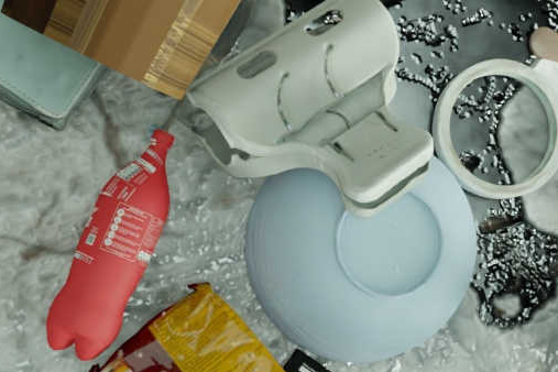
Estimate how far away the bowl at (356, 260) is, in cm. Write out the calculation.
Opposite edges: (245, 258), (476, 258)
Real span ≈ 14.1 cm
Apparent span = 476 - 245 = 231 px
Focal length ≈ 1010 px
Depth = focal length * real span / apparent span = 1010 * 14.1 / 231 = 61.6 cm
